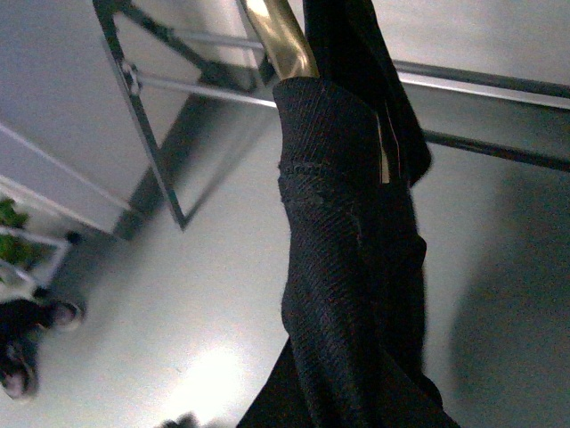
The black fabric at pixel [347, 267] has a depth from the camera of 6.7 cm.
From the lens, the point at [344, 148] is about 8.0 cm away.
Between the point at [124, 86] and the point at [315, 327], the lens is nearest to the point at [315, 327].
